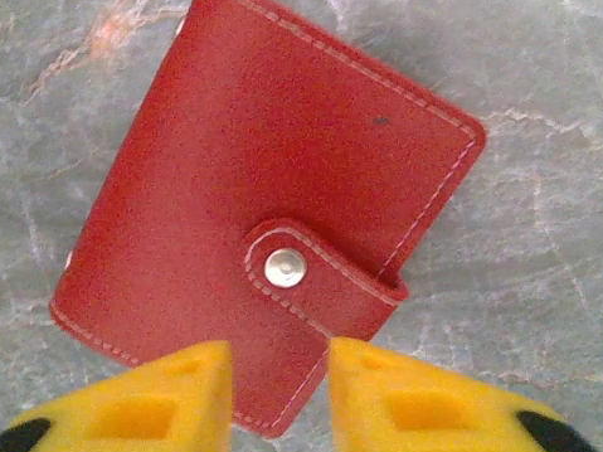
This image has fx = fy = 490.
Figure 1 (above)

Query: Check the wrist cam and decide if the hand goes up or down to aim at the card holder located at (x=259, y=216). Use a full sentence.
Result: Seen from the hand camera, aiming at the card holder located at (x=259, y=216) calls for a shift up.
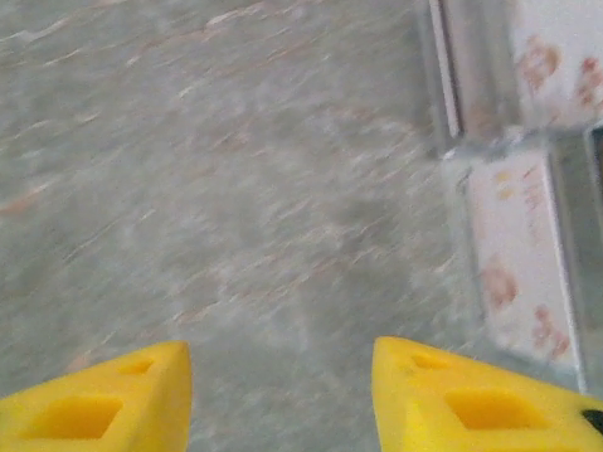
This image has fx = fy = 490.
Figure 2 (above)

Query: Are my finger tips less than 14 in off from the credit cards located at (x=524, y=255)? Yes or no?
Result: Yes
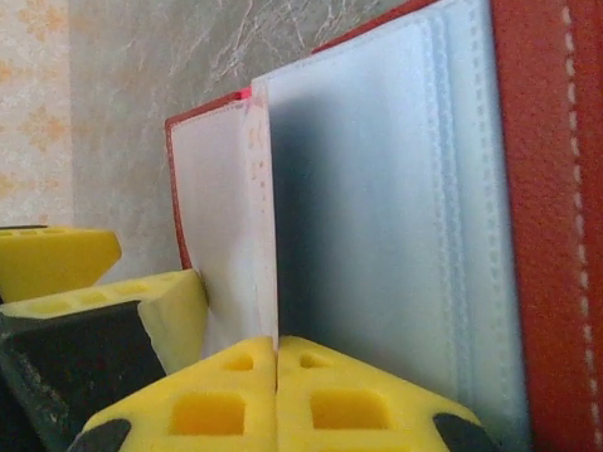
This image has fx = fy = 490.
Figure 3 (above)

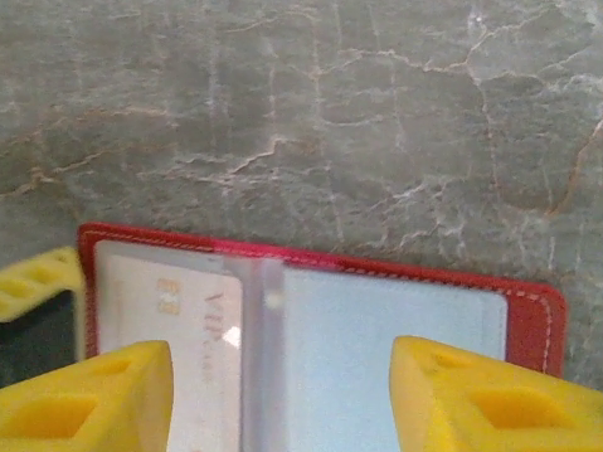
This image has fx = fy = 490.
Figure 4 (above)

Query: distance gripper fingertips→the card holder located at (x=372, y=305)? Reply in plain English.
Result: Distance from the fingertips to the card holder located at (x=372, y=305): 2.1 in.
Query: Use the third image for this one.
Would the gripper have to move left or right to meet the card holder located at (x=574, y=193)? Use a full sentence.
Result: With the gripper as reference, the card holder located at (x=574, y=193) sits to the right.
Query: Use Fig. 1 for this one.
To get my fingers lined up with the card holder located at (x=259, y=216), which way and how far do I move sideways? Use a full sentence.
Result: The side-to-side move that centers the gripper on the card holder located at (x=259, y=216) is 0.2 in left.
